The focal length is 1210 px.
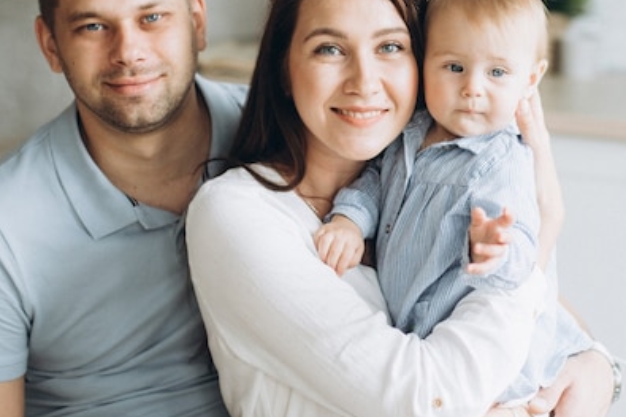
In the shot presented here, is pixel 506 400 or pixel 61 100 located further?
pixel 61 100

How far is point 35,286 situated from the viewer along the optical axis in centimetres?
188

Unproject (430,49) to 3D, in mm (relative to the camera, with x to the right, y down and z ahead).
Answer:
(166, -225, 1710)

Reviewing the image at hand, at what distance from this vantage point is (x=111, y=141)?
6.50ft

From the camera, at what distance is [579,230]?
3127 millimetres

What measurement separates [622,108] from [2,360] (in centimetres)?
186

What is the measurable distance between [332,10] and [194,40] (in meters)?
0.38

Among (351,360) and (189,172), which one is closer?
(351,360)

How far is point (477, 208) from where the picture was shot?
1547 mm

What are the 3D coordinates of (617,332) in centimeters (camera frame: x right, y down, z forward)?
(79, 32, 315)

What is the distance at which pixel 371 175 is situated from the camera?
180cm

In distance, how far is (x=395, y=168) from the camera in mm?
1769

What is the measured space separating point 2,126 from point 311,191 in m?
2.78

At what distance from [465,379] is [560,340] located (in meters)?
0.39

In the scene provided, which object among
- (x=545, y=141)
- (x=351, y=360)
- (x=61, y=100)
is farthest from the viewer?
(x=61, y=100)

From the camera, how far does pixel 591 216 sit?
10.2 ft

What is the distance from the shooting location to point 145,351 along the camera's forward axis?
1953 mm

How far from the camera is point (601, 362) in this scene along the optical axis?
1857mm

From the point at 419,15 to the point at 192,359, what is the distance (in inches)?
26.1

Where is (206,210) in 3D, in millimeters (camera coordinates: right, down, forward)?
(-145, 2, 1668)

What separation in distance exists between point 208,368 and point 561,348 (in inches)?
22.2

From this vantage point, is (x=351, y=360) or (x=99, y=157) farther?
(x=99, y=157)

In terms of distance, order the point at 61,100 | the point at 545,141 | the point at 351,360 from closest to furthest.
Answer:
the point at 351,360 → the point at 545,141 → the point at 61,100
